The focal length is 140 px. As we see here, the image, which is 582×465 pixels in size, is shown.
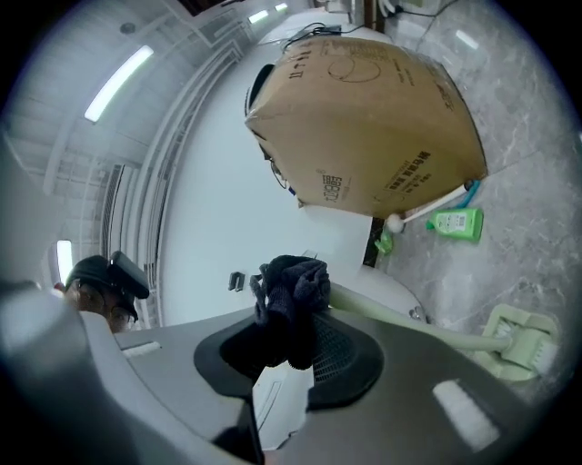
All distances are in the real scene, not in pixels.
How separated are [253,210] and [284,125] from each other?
38.00 inches

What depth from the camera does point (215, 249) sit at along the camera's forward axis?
130.3cm

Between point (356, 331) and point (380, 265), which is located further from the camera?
point (380, 265)

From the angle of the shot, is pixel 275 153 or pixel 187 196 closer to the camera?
pixel 275 153

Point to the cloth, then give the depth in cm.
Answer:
[289,301], 9.0 cm

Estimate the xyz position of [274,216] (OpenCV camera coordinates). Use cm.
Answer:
(-14.2, -16.2, 114.8)

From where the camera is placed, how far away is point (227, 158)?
1.327 meters

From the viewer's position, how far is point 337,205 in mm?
891

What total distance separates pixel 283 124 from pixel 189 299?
78.53 inches

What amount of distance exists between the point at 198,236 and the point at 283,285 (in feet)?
5.406

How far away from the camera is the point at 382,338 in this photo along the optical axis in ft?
0.169

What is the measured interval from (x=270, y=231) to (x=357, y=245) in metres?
0.706

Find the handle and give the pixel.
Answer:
(439, 334)

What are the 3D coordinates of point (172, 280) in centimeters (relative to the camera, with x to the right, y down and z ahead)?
(-165.0, 62.0, 151.4)

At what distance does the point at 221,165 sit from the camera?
134.4cm

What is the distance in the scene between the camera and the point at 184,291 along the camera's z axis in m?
1.437

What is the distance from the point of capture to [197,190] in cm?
142.8

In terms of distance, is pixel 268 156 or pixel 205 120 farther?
pixel 205 120

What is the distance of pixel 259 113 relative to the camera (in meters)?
0.282
